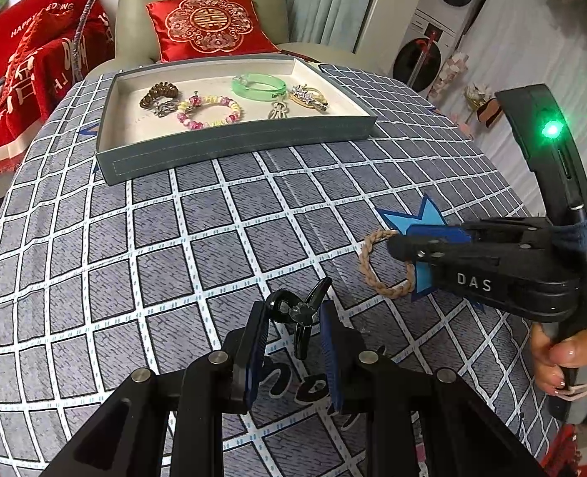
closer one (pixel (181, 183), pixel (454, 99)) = pixel (181, 183)
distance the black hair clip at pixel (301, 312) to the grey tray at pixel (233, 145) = 6.3in
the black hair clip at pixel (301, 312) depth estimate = 4.7in
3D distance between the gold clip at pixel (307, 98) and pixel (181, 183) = 8.3in
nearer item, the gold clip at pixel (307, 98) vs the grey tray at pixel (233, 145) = the grey tray
